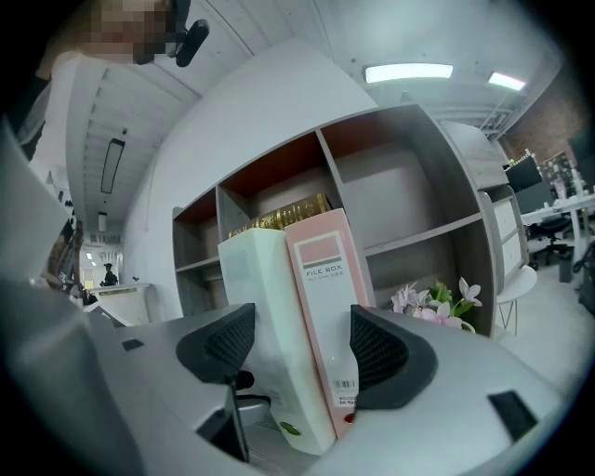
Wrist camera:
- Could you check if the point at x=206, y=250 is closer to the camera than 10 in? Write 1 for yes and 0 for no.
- 0
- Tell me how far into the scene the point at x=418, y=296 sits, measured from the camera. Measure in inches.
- 8.0 in, roughly.
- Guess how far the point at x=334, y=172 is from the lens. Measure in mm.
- 241 mm or so.
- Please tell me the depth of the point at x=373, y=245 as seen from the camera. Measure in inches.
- Roughly 12.8 in.
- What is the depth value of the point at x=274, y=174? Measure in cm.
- Close to 38.7 cm.
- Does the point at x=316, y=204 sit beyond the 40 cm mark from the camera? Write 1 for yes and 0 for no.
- 0
